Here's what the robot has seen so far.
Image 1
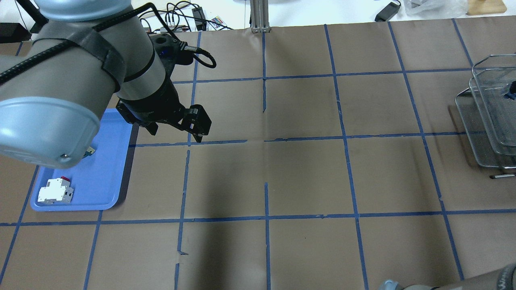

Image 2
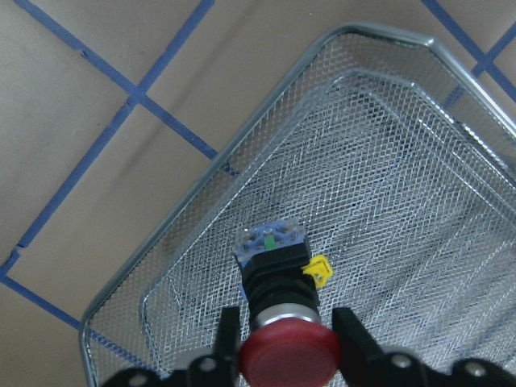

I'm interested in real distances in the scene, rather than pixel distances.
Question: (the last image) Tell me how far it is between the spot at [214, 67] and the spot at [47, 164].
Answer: 18.6 cm

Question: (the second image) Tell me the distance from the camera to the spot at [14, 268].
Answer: 38.4 cm

